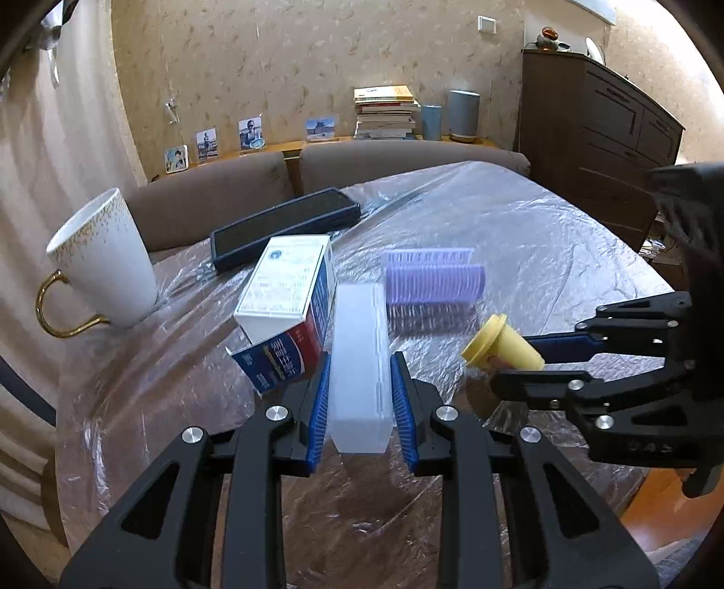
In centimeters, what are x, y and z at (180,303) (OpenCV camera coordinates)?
(-16.4, 0.6, 22.0)

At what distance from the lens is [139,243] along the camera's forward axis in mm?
196

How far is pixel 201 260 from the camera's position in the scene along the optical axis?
262 millimetres

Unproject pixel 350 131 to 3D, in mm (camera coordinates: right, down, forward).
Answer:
(-37, -753, 1113)

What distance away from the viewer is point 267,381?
159mm

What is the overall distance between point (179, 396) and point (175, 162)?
1442 millimetres

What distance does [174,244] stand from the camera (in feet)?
3.703

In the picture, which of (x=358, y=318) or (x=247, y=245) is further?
(x=247, y=245)

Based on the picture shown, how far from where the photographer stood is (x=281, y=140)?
44.62 inches

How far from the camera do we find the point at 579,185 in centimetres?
74.0

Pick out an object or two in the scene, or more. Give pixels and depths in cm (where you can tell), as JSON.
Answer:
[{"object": "dark cabinet", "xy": [597, 136]}, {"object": "dark flat case", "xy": [285, 222], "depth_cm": 27.3}, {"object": "purple hair roller", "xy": [435, 279], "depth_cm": 17.8}, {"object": "gold handle", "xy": [43, 303]}, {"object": "translucent dental floss box", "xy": [360, 363]}]

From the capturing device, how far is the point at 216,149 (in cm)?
107.6

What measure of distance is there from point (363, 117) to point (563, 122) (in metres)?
0.813

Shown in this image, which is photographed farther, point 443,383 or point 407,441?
point 443,383

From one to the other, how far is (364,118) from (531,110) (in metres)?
0.753

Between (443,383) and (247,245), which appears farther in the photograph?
(247,245)

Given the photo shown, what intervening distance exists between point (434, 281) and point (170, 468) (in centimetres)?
17.1

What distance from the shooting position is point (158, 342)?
19.0 cm
